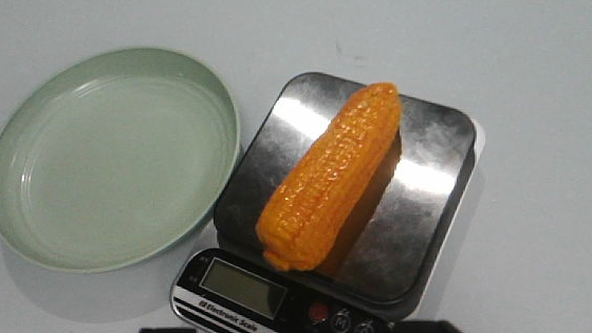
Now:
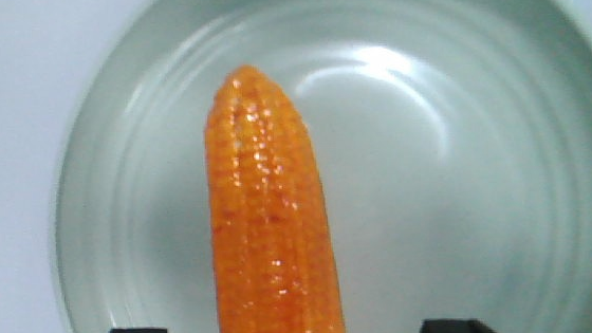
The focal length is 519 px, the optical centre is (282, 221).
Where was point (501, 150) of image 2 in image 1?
[208, 141]
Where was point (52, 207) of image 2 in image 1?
[0, 132]
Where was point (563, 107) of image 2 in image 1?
[229, 123]
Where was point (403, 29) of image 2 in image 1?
[182, 88]
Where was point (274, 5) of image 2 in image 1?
[132, 70]
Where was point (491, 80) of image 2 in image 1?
[210, 113]
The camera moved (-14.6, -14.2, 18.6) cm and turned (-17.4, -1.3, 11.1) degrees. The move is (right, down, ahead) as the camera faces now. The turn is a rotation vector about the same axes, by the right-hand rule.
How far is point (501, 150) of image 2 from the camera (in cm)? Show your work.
Match in image 1: (208, 141)
Lens distortion: small
With the camera's turn undone = (208, 141) rotated by (17.4, 1.3, -11.1) degrees = (182, -15)
Disparity in x = 182 − 501 = -319 px
Pixels from centre = 182 − 282 = -100 px
Depth = (focal length × move right − pixels from centre × move ahead) / disparity = (519 × (-14.6) − (-100) × 18.6) / (-319) = (-7577.4 − (-1860)) / (-319) = -5717.4 / (-319) = 17.9 cm
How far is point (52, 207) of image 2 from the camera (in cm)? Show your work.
Match in image 1: (0, 132)
Lens distortion: small
With the camera's turn undone = (0, 132) rotated by (17.4, 1.3, -11.1) degrees = (-37, 21)
Disparity in y = 21 − 207 = -186 px
Pixels from centre = 21 − 221 = -200 px
Depth = (focal length × move down − pixels from centre × move ahead) / disparity = (519 × (-14.2) − (-200) × 18.6) / (-186) = (-7369.8 − (-3720)) / (-186) = -3649.8 / (-186) = 19.6 cm
